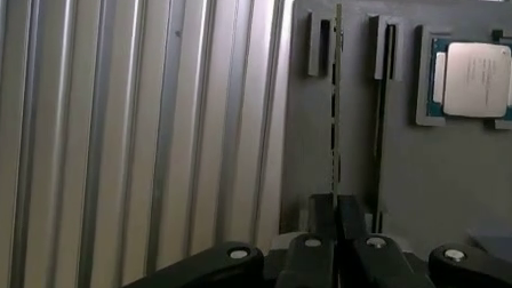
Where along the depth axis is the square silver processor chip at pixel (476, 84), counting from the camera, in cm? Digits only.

25.4

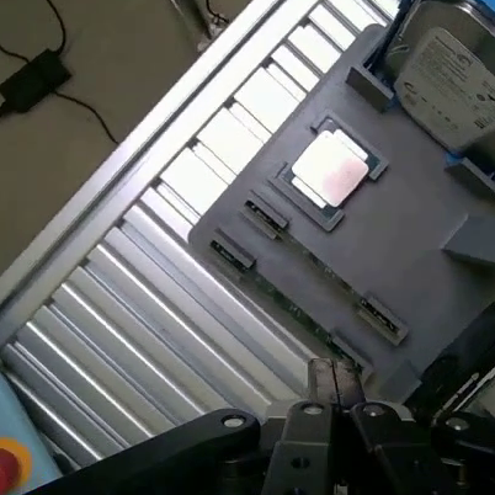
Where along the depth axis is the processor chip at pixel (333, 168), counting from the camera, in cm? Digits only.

33.2

